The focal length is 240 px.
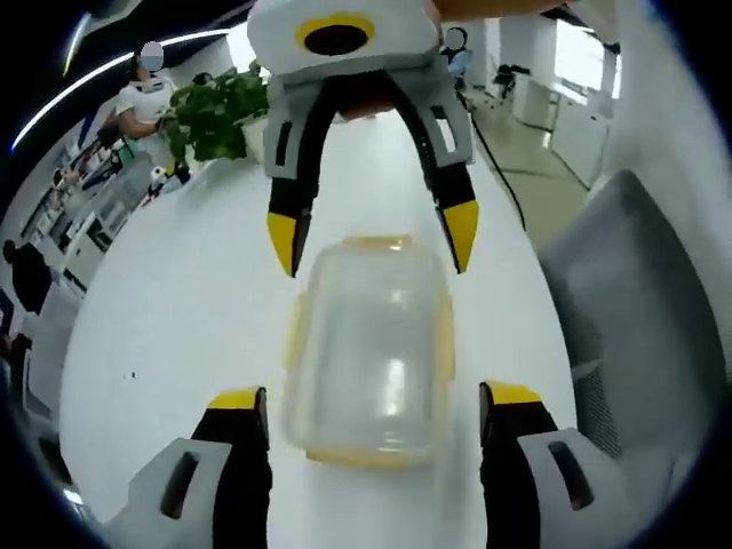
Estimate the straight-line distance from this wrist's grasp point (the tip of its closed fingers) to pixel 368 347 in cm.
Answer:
10.9

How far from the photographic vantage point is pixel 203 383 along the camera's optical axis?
0.215 m

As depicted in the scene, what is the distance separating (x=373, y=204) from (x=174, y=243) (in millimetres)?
419

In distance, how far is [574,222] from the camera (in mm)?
213

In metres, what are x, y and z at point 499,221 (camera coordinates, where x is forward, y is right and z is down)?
(0.314, 0.186, -0.079)

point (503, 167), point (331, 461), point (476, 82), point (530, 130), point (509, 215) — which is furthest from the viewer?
point (476, 82)

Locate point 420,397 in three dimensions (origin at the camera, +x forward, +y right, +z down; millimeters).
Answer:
(197, 44, 110)

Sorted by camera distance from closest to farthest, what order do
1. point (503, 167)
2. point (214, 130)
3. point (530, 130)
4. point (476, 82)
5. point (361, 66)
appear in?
point (361, 66) < point (214, 130) < point (503, 167) < point (530, 130) < point (476, 82)

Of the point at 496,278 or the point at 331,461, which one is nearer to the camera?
the point at 331,461

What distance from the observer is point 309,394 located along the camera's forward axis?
0.208 metres

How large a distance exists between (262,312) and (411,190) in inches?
11.18

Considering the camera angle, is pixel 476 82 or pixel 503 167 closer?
pixel 503 167

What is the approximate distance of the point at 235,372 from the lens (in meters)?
0.224

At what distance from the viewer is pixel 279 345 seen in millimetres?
240

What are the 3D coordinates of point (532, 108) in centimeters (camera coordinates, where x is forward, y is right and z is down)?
(212.6, 215.1, -224.4)

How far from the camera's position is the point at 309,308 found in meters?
0.264

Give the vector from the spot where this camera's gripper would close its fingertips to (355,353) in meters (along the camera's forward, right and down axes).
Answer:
(0.104, -0.014, 0.026)

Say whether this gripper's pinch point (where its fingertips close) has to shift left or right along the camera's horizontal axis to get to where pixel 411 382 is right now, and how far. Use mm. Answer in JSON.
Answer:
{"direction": "right", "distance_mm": 39}

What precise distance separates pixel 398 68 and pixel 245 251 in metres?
0.325

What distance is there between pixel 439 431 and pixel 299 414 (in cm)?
13.0

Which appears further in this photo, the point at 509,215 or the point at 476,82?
the point at 476,82

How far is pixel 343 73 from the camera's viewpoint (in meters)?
0.091

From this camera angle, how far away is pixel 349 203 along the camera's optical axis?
1.200 ft

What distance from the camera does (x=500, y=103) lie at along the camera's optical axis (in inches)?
121.56

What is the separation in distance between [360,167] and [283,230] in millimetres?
335

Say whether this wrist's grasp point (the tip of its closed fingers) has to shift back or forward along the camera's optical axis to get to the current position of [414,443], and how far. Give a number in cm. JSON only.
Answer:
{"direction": "forward", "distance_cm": 4.9}

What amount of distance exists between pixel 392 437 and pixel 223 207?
1.613 ft
